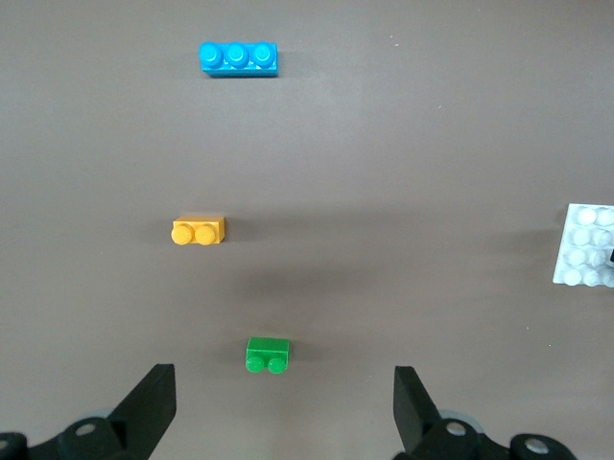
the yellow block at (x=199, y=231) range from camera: 495mm.
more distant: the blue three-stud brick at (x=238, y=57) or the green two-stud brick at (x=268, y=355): The green two-stud brick.
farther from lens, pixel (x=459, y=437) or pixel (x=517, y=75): Pixel (x=517, y=75).
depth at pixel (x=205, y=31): 484mm.
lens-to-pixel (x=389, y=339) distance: 599mm.
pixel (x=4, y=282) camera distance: 554mm.
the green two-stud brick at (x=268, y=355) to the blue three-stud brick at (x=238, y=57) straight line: 411mm.
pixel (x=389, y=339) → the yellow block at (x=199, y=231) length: 343mm.
